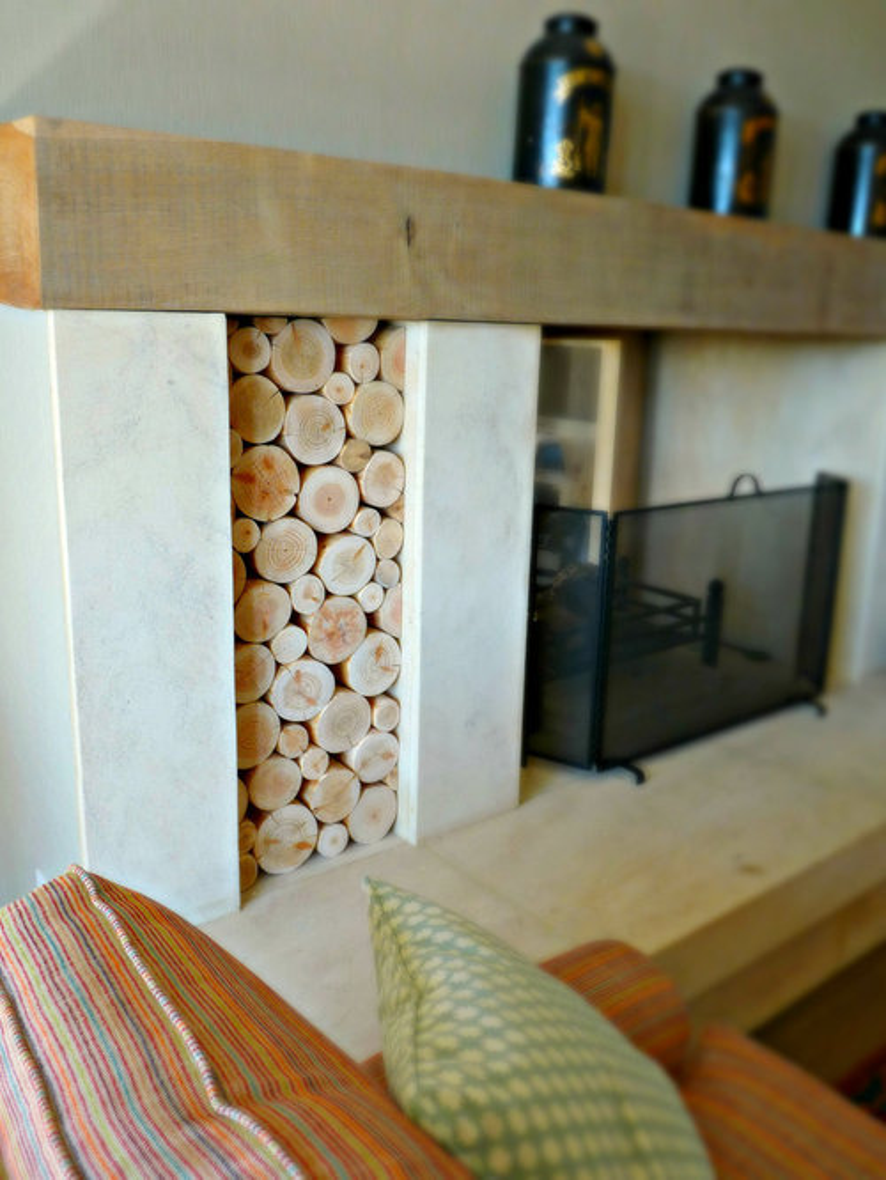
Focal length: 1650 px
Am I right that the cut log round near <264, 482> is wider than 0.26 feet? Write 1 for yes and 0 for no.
1
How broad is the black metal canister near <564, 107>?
0.5 feet
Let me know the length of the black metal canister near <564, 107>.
0.9 feet
